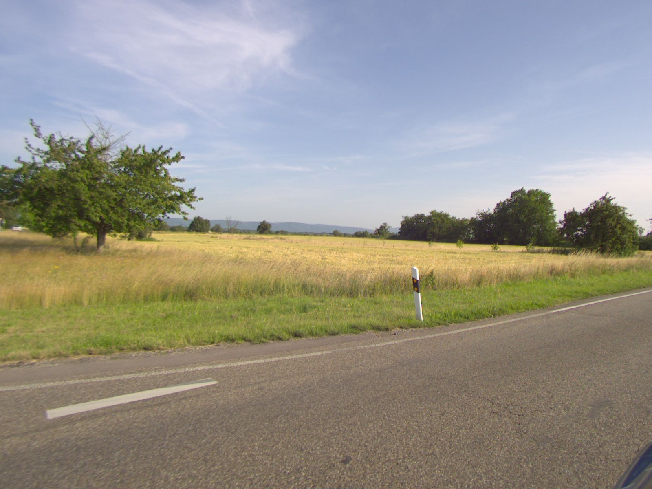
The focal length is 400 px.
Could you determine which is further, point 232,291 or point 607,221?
point 607,221

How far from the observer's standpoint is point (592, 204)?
1501 inches

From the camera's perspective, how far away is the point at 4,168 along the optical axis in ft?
65.5

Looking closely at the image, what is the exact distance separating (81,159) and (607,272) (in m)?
26.4

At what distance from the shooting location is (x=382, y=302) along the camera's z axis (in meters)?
10.3

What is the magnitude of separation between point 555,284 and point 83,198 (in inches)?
878

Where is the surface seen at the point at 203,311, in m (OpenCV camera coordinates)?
(-2.81, 1.49, 9.39)

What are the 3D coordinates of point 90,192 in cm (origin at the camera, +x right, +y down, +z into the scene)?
(-1257, -266, 2195)

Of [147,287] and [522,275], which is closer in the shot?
[147,287]

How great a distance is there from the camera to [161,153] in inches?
939

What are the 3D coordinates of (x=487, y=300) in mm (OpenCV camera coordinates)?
(4001, 1326, 9919)

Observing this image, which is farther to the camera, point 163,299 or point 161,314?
point 163,299

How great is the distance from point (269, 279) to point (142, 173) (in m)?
16.5

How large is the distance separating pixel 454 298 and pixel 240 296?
5770mm

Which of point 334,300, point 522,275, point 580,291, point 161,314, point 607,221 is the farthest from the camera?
point 607,221

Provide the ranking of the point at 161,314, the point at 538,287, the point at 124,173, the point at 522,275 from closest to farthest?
the point at 161,314, the point at 538,287, the point at 522,275, the point at 124,173

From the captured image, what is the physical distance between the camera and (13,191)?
22511 mm

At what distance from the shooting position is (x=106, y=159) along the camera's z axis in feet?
82.3

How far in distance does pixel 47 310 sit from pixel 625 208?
41583mm

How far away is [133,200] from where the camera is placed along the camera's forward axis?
25.1 m

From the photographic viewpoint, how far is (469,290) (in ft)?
39.7

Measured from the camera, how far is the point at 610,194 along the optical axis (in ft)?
117

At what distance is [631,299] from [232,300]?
10.6 metres
